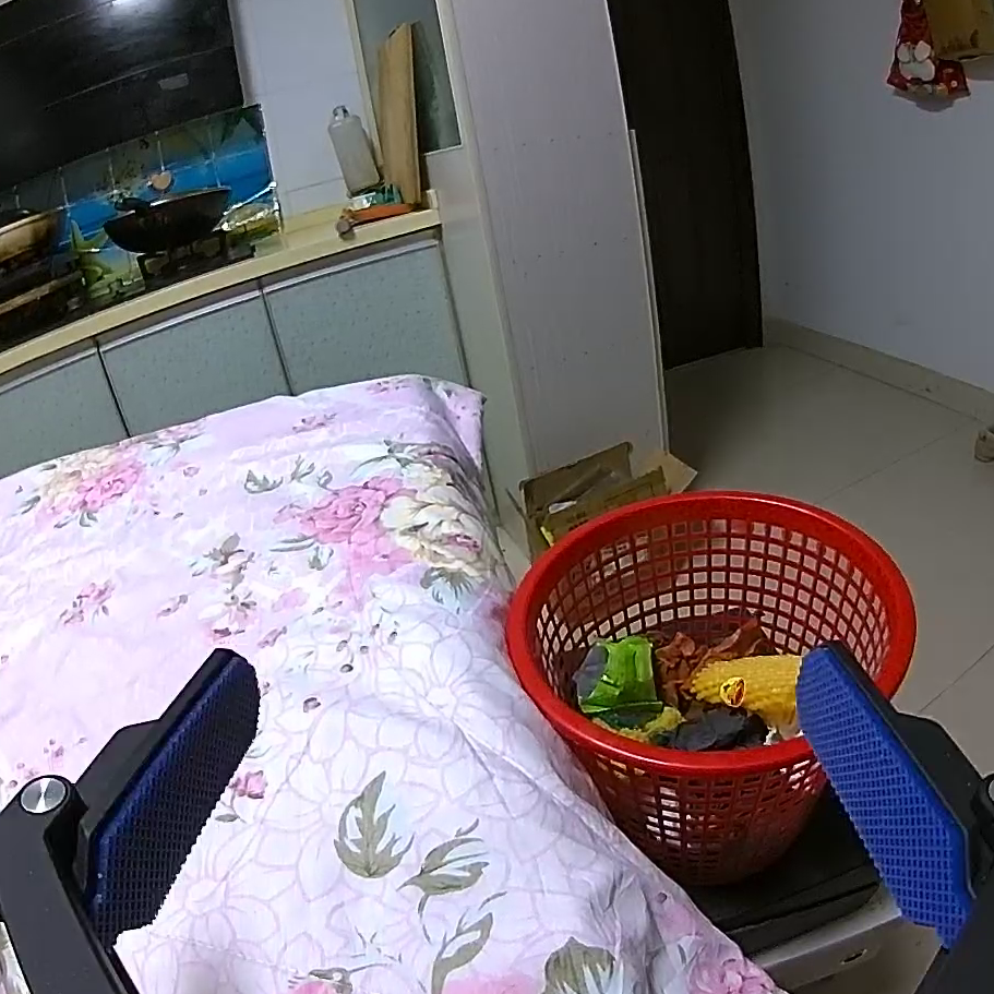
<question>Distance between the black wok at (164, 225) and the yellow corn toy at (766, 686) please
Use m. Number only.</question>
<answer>1.444</answer>
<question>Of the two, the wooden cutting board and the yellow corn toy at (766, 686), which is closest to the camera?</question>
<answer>yellow corn toy</answer>
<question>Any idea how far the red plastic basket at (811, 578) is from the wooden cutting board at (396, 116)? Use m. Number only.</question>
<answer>1.279</answer>
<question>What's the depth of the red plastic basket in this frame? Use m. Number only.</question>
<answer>0.379</answer>
